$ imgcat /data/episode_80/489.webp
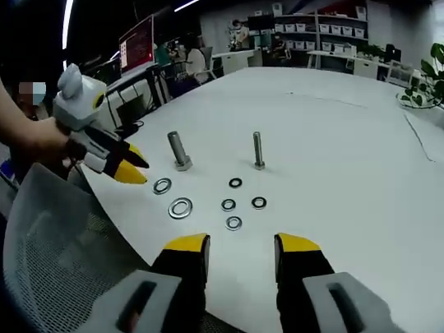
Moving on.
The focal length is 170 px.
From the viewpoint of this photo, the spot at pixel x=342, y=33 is 2.7 meters away.
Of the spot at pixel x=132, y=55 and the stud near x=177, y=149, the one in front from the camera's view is the stud near x=177, y=149.
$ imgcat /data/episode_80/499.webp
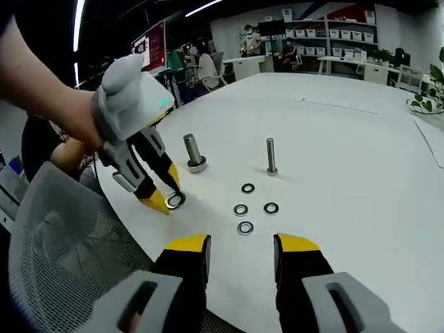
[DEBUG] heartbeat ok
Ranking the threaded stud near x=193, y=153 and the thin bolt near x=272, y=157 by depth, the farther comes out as the threaded stud.
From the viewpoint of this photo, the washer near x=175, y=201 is 0.3 meters away.
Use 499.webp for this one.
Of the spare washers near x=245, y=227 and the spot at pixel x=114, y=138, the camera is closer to the spot at pixel x=114, y=138.
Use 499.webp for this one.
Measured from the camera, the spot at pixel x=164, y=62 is 0.6 meters away.
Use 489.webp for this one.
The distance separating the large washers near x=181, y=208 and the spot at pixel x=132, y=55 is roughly 0.8 meters.
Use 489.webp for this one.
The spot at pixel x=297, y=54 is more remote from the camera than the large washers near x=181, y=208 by 3.6 meters.
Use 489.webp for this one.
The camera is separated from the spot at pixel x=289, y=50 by 3.8 meters.
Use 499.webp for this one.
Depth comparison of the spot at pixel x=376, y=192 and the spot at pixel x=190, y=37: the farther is the spot at pixel x=190, y=37.
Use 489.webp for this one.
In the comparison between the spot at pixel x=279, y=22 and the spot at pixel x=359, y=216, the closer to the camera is the spot at pixel x=359, y=216.
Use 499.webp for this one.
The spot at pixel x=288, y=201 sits 0.2 meters from the camera.
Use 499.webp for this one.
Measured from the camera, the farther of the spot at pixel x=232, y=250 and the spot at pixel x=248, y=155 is the spot at pixel x=248, y=155.
